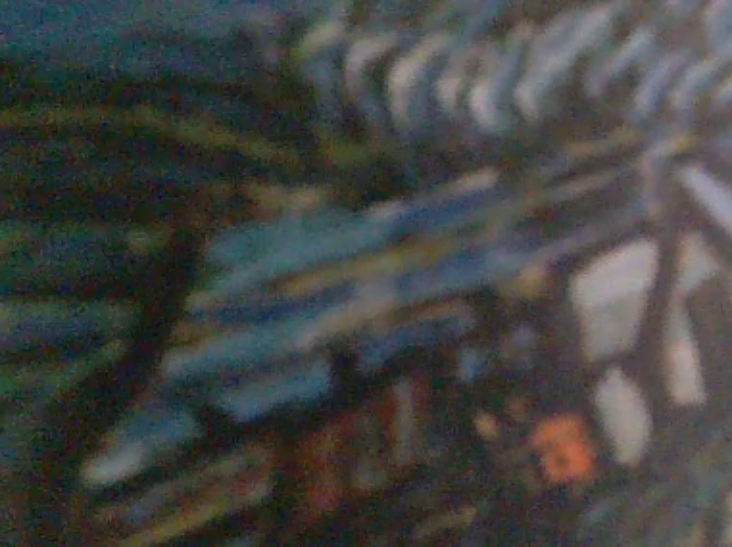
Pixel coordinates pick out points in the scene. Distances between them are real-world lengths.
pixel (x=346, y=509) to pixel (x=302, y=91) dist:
29 mm
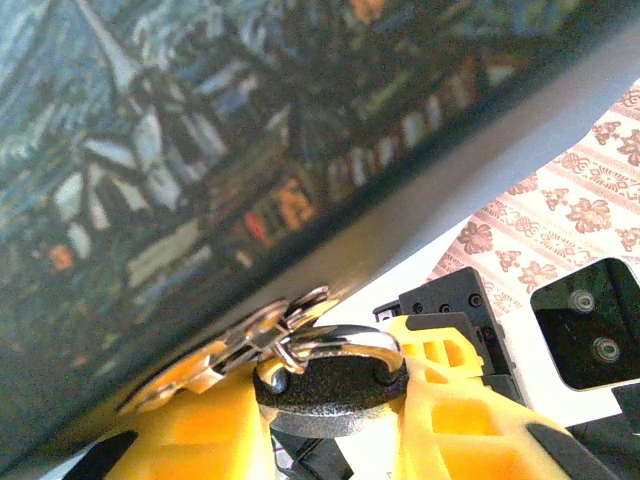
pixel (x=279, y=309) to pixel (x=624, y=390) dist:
143 mm
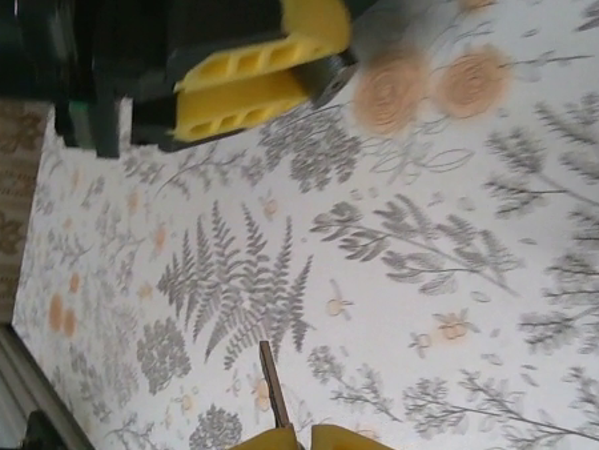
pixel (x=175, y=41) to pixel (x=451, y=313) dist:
141 mm
